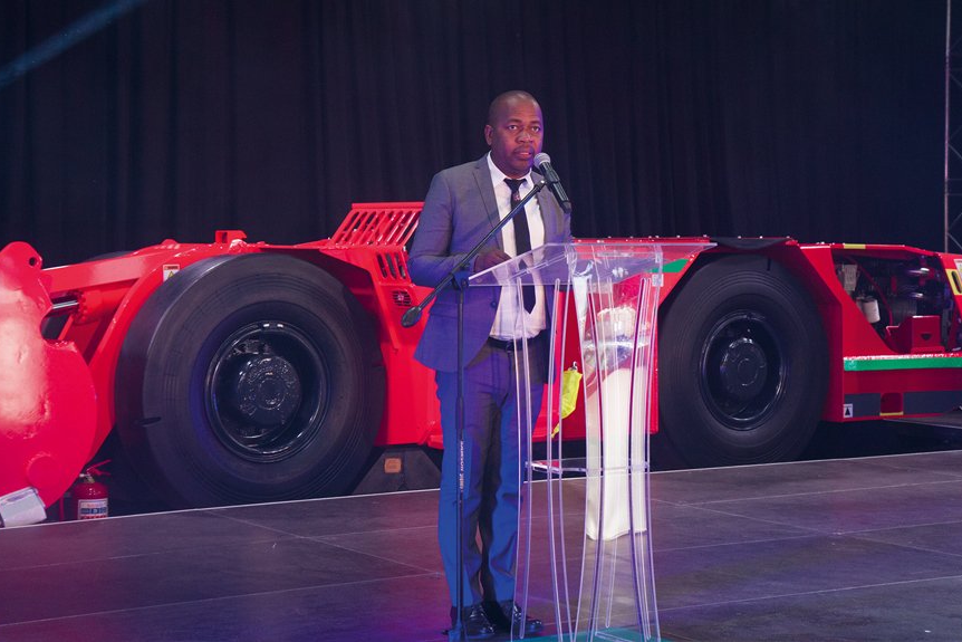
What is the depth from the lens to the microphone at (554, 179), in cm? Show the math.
Edge pixels: (540, 152), (568, 213)
Physical span parallel to the image plane ≈ 17.1 cm
Span in pixels = √((568 - 540)² + (213 - 152)²) = 67 px
Focal length ≈ 1380 px
Distance = focal length · physical span / span in pixels = 1380 · 17.1 / 67 = 352.2 cm
